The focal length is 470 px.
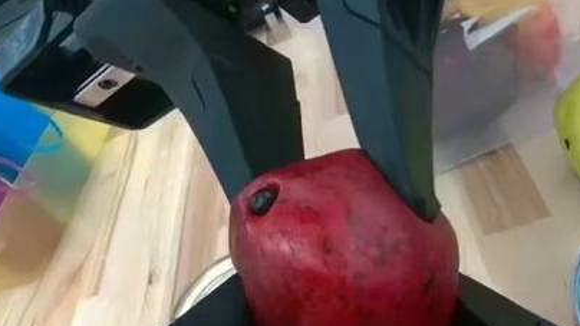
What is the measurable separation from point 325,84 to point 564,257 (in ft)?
0.863

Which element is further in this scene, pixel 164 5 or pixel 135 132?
pixel 135 132

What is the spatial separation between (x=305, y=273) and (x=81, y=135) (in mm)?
498

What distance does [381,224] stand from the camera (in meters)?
0.078

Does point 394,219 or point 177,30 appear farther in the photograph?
point 177,30

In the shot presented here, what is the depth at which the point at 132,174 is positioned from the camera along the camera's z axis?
48.2 cm

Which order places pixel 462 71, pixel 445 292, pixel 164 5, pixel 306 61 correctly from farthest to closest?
pixel 306 61 > pixel 462 71 > pixel 164 5 > pixel 445 292

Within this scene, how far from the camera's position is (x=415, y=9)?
10.3 centimetres

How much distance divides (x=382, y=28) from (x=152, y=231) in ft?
1.159

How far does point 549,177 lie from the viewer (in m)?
0.273

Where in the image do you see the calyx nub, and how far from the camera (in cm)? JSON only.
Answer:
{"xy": [263, 198], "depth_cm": 8.6}

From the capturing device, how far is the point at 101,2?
0.124m

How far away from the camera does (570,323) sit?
215 millimetres

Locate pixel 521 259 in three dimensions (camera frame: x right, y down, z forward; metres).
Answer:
(0.127, 0.053, 0.246)

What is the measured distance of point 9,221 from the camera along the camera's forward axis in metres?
0.404

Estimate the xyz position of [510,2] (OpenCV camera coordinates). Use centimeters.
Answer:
(10.8, -7.9, 22.9)

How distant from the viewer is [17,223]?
41.1 centimetres

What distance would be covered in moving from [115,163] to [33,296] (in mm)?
159
